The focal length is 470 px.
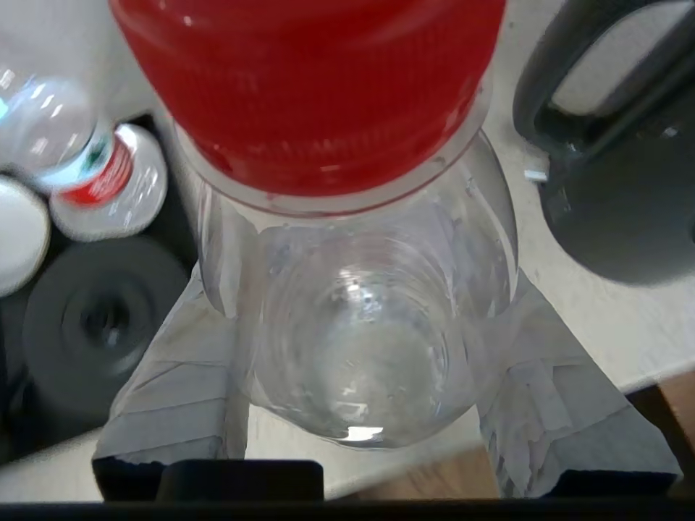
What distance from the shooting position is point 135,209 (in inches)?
13.18

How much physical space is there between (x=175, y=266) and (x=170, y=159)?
0.099 m

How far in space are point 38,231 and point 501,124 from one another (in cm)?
37.4

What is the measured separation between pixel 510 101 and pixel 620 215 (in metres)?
0.137

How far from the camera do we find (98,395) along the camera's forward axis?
12.20 inches

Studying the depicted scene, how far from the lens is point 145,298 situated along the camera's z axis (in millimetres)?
324

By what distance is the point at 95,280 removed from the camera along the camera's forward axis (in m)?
0.327

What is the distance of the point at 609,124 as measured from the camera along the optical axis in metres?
0.272

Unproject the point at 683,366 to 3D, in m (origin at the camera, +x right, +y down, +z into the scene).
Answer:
(0.233, 0.074, 0.334)

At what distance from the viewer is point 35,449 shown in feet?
1.035

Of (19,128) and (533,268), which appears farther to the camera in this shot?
(533,268)

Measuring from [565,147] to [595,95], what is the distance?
12.0 cm

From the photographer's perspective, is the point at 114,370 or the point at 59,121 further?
the point at 114,370

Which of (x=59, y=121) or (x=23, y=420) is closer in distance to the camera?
(x=59, y=121)

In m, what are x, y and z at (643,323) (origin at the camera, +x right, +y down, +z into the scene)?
(0.210, 0.045, 0.341)

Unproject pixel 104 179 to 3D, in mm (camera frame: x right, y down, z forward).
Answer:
(-157, -52, 287)

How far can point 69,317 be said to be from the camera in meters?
0.321

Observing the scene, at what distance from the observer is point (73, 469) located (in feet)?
1.039

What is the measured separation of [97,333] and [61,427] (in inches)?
2.89

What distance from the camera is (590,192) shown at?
0.998ft

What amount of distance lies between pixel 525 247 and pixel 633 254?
0.068m
